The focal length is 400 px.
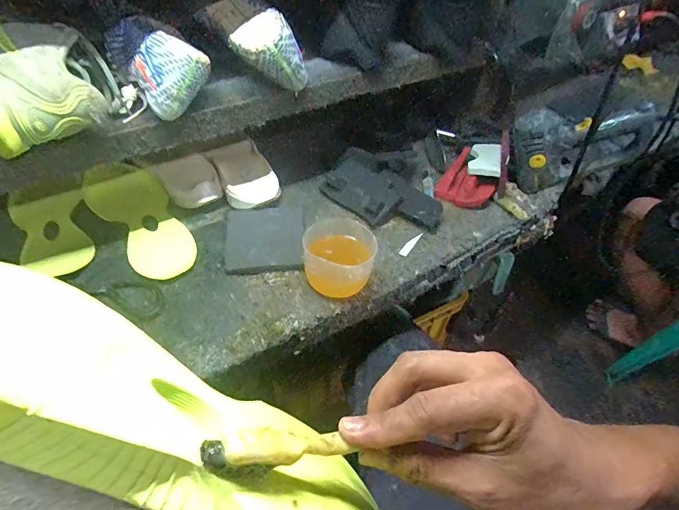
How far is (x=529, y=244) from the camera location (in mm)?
708

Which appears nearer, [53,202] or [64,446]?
[64,446]

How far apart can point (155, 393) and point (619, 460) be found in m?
0.253

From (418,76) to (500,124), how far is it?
0.177 meters

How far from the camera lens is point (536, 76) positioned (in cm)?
69.3

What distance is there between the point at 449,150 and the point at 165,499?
0.763 m

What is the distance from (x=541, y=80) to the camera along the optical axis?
0.700 m

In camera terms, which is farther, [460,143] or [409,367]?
[460,143]

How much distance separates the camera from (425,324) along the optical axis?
3.204 ft

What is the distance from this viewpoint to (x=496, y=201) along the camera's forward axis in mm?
679

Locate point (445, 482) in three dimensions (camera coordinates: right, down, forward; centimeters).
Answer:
(5.4, 11.6, 20.4)

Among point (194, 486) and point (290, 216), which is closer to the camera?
point (194, 486)

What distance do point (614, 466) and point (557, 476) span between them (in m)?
0.048

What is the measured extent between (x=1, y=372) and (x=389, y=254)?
518 millimetres

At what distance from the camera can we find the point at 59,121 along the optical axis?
423 millimetres

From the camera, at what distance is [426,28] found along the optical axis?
0.628 m

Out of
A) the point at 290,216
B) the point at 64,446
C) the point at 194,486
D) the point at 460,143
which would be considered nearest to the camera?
the point at 64,446

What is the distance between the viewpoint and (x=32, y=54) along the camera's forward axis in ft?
1.359

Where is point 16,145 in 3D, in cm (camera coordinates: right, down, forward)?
(-33.1, -11.2, 41.0)

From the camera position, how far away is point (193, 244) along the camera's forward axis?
62.7 centimetres

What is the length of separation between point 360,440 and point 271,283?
39.0 centimetres

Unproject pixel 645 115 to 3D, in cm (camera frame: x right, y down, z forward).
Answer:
(48.3, -21.9, 63.1)

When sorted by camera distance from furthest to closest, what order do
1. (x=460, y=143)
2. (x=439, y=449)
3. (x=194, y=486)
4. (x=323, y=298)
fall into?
(x=460, y=143), (x=323, y=298), (x=439, y=449), (x=194, y=486)
